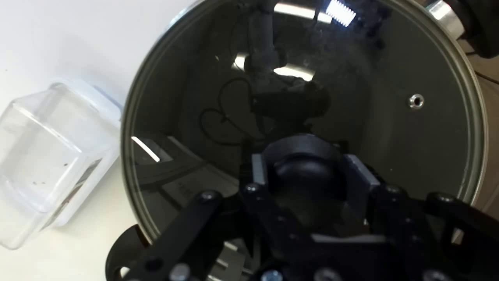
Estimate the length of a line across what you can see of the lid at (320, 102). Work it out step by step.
True size ≈ 25.3 cm
Opposite edges: (122, 127), (477, 84)
Size in the image = √((477 - 122)² + (127 - 84)²) = 358 px
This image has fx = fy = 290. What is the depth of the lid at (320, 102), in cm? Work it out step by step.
Distance = focal length · true size / size in the image = 290 · 25.3 / 358 = 20.5 cm
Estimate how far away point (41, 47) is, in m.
0.300
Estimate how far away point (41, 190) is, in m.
0.341
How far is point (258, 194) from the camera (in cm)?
12.0
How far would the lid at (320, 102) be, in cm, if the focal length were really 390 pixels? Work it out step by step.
Distance = focal length · true size / size in the image = 390 · 25.3 / 358 = 27.6 cm
